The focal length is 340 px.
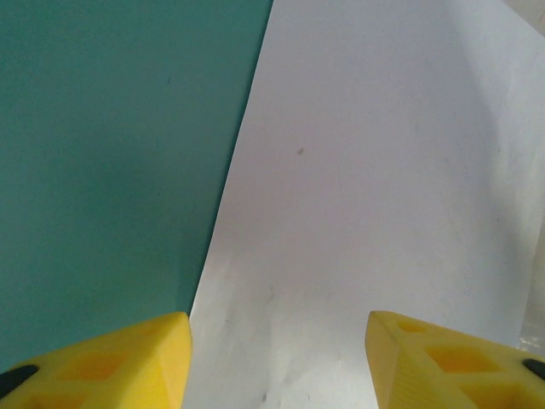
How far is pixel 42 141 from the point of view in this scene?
0.314 ft

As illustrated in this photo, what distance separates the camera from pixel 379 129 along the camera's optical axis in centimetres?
15.0

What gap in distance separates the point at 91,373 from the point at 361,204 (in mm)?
116

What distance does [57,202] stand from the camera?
3.87 inches

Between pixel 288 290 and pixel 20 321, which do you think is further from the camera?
pixel 288 290

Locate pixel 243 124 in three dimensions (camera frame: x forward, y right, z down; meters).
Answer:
(0.122, -0.011, -0.029)

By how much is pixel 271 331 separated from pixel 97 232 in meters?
0.075

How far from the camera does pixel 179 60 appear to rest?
0.111 m

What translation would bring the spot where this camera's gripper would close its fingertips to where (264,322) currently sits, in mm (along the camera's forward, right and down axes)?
(39, -5, 12)

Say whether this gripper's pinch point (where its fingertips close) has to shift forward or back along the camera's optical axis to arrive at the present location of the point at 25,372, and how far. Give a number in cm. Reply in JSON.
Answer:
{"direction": "back", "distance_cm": 3.2}

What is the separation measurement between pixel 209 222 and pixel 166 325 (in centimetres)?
4.4

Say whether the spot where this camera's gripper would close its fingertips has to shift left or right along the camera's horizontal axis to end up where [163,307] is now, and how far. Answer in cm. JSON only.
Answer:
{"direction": "left", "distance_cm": 3.9}

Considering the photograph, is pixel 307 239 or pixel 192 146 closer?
pixel 192 146

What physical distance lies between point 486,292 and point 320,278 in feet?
0.394

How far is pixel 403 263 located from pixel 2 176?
0.525ft

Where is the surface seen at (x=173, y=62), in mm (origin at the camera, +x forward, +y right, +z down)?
(110, -33, -47)

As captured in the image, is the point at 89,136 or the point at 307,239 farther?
the point at 307,239

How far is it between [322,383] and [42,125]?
145mm

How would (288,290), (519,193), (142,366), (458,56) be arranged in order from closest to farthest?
(142,366), (288,290), (458,56), (519,193)

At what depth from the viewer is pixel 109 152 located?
104 millimetres

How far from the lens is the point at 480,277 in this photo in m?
0.192

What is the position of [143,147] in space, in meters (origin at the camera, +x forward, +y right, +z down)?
(0.108, -0.042, -0.018)

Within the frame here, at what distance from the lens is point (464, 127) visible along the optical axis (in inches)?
6.89

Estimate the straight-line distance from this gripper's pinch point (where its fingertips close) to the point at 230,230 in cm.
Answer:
4.2

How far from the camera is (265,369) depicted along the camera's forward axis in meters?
0.134

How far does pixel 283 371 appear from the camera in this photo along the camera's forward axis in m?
0.138

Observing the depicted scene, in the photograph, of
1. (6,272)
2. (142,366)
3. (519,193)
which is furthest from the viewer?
(519,193)
